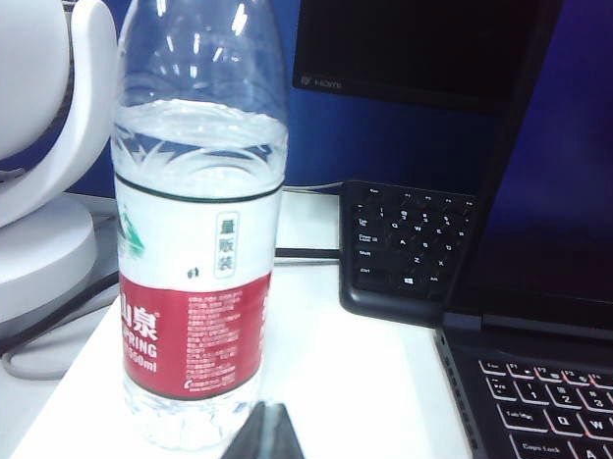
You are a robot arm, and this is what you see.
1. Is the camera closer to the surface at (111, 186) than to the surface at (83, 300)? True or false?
false
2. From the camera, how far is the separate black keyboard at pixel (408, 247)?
around 34.7 centimetres
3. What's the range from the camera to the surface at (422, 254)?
around 34.2 centimetres
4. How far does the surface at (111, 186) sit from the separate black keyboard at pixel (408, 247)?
around 35.5 centimetres
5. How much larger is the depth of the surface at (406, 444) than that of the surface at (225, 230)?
around 7.8 centimetres
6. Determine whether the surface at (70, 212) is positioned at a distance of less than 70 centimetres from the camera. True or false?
true
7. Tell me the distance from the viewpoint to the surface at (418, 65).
around 34.6 centimetres
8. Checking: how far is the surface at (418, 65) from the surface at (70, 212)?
around 30.8 centimetres
